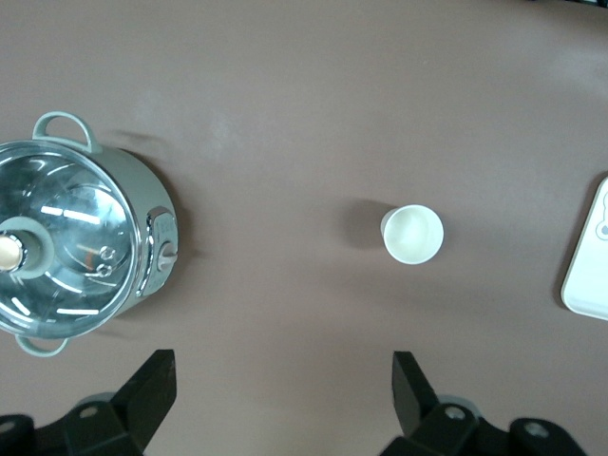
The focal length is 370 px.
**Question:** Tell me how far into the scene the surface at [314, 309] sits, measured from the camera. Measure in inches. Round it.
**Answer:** 23 in

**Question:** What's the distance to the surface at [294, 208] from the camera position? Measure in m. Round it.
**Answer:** 0.56 m

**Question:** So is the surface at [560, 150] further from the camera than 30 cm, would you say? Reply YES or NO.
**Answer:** YES

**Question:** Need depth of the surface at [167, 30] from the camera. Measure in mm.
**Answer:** 526 mm

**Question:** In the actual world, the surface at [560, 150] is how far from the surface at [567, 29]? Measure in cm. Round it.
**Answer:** 17 cm

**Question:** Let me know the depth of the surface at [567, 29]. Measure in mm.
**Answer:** 514 mm

